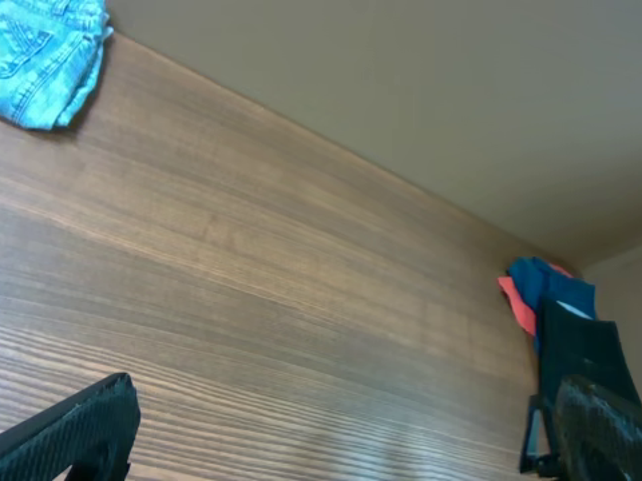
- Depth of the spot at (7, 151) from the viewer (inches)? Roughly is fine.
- approx. 20in
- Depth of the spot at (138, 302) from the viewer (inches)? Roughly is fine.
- approx. 19in
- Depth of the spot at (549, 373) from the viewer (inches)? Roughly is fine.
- approx. 30in
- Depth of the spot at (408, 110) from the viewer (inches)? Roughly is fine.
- approx. 30in
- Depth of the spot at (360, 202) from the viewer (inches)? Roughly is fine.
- approx. 31in
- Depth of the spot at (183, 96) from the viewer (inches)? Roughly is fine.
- approx. 27in
